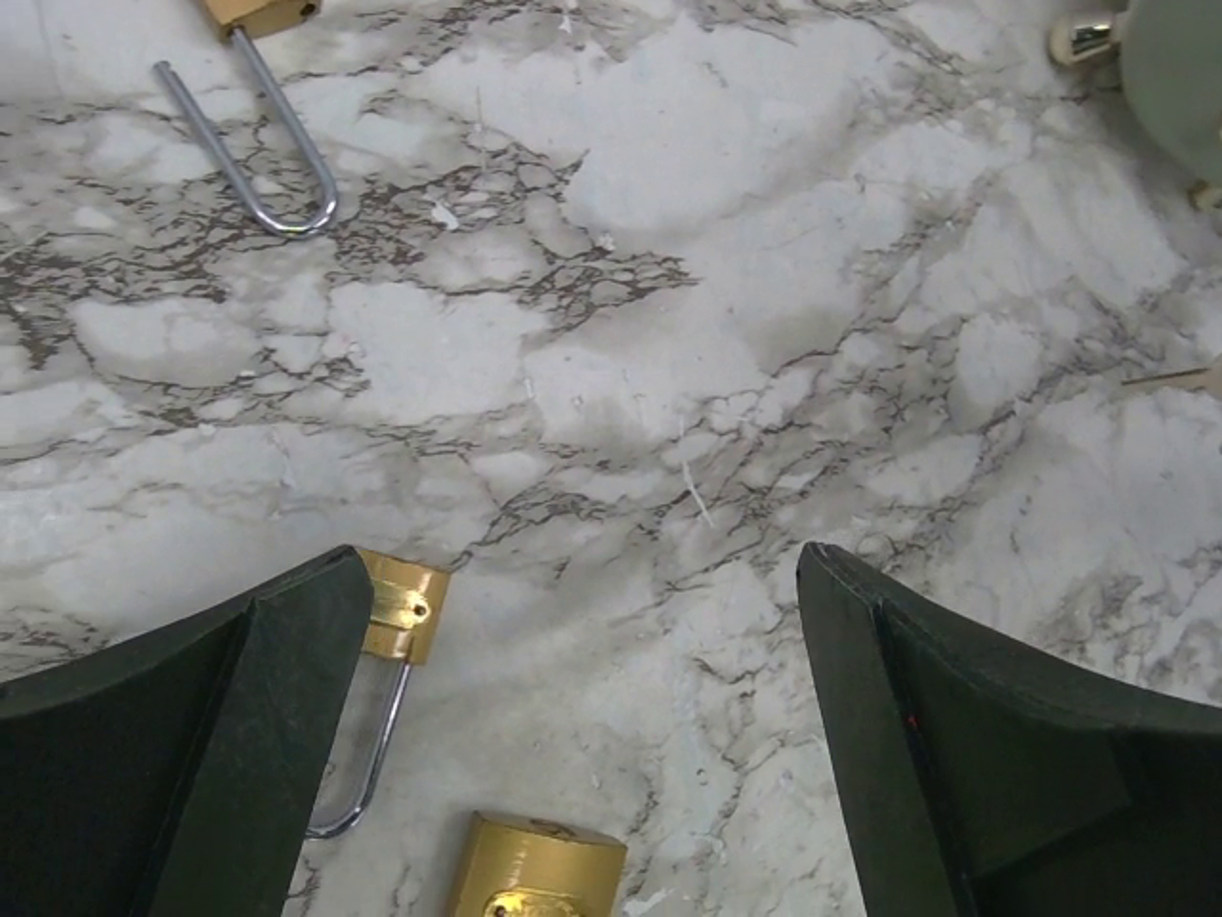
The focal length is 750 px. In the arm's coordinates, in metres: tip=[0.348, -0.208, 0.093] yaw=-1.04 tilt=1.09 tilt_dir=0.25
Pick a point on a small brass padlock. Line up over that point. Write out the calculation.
Small brass padlock: pixel (405, 606)
Going straight down, the gripper lands at: (462, 568)
Gap right in the picture: about -0.019 m
Gap up in the picture: about -0.011 m
Picture right, in the arm's axes = (cos(yaw), sin(yaw)) = (cos(-1.04), sin(-1.04)) = (0.506, -0.862)
Picture up, in the arm's axes = (-sin(yaw), cos(yaw)) = (0.862, 0.506)
Move = gap right * picture right + gap up * picture up = -0.019 * (0.506, -0.862) + (-0.011) * (0.862, 0.506) = (-0.019, 0.011) m
Target = tip + move = (0.348, -0.208) + (-0.019, 0.011) = (0.329, -0.197) m
Length of the move = sqrt((-0.019)^2 + 0.011^2) = 0.022 m
Already lined up (within 0.02 m)? 0.022 >= 0.02, so no
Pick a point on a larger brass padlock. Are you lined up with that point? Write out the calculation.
Larger brass padlock: pixel (535, 870)
Going straight down, the gripper lands at: (462, 568)
Gap right in the picture: about 0.018 m
Gap up in the picture: about -0.081 m
Picture right, in the arm's axes = (cos(yaw), sin(yaw)) = (cos(-1.04), sin(-1.04)) = (0.506, -0.862)
Picture up, in the arm's axes = (-sin(yaw), cos(yaw)) = (0.862, 0.506)
Move = gap right * picture right + gap up * picture up = 0.018 * (0.506, -0.862) + (-0.081) * (0.862, 0.506) = (-0.061, -0.057) m
Target = tip + move = (0.348, -0.208) + (-0.061, -0.057) = (0.287, -0.265) m
Length of the move = sqrt((-0.061)^2 + (-0.057)^2) = 0.083 m
Lined up (within 0.02 m)? 0.083 >= 0.02, so no
